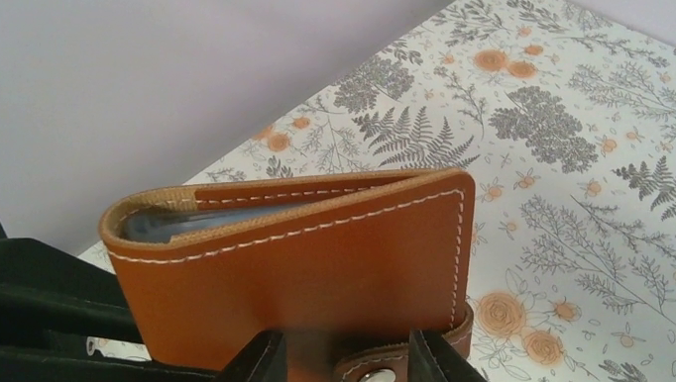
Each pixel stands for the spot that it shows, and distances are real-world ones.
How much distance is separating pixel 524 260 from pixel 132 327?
0.36m

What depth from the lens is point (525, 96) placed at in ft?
1.62

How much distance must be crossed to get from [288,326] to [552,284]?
1.142 ft

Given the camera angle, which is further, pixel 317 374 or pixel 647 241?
pixel 647 241

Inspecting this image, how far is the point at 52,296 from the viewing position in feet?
0.35

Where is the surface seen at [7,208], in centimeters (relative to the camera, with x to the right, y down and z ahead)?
(-35.3, 1.9, 45.4)

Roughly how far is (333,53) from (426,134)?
194 millimetres

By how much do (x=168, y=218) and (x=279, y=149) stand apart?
1.429ft

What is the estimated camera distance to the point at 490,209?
1.389ft

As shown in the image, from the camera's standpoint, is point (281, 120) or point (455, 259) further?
point (281, 120)

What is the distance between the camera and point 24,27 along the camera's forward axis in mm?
368

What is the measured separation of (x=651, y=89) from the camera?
0.47 meters

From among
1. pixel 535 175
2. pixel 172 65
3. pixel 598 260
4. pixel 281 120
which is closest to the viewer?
pixel 598 260

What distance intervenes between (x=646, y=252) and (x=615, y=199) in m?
0.06

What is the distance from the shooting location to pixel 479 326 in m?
0.36

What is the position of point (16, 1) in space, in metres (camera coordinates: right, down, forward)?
(-0.265, -0.156, 0.355)

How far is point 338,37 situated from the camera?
0.58 meters

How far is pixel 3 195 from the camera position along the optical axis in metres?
0.44

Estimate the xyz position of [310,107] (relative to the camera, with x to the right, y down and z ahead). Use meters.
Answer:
(-0.035, -0.107, 0.551)

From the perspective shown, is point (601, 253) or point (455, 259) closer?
point (455, 259)

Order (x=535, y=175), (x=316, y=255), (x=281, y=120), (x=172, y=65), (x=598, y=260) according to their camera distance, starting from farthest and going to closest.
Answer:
(x=281, y=120), (x=172, y=65), (x=535, y=175), (x=598, y=260), (x=316, y=255)

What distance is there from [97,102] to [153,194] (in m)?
0.42

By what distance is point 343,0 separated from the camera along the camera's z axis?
1.797ft
